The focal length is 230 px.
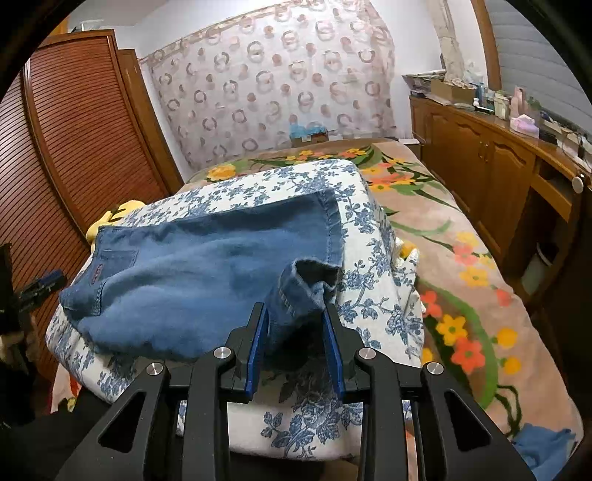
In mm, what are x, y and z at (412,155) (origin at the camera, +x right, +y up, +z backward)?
(654, 538, -1063)

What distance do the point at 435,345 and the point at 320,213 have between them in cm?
34.4

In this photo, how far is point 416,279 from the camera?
0.49 metres

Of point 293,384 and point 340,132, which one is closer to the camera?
point 293,384

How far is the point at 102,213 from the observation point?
0.86 meters

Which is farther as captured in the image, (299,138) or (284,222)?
(299,138)

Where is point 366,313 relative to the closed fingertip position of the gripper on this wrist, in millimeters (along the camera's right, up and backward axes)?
(63, -16, -60)

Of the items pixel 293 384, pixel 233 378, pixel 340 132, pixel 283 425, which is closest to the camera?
pixel 233 378

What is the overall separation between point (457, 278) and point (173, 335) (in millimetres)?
576

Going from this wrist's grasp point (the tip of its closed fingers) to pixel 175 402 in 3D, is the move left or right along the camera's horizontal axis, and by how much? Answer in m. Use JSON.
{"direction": "left", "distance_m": 0.045}

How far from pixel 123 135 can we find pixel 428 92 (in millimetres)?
2187

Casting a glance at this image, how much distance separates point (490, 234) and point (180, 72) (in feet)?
9.20

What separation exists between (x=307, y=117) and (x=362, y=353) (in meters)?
2.17

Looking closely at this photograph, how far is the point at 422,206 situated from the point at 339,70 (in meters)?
1.62

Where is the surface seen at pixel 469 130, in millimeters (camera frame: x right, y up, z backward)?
(1029, 715, -904)

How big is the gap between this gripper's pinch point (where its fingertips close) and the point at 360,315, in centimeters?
8.5

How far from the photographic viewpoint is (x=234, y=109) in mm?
1796

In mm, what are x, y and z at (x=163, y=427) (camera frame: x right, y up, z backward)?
(-41, -55, -48)

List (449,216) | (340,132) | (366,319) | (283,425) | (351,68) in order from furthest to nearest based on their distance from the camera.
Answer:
(340,132)
(351,68)
(449,216)
(366,319)
(283,425)

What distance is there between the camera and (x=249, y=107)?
1.79 metres

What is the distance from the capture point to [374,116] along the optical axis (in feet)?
5.63

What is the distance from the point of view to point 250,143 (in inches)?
79.96

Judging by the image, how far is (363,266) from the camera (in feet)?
0.75

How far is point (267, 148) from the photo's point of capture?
6.741 feet

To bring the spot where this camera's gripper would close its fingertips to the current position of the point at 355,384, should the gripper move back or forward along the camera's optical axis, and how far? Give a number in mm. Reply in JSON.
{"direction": "back", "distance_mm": 62}

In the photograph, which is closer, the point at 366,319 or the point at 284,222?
the point at 366,319

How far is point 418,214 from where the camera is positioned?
669 mm
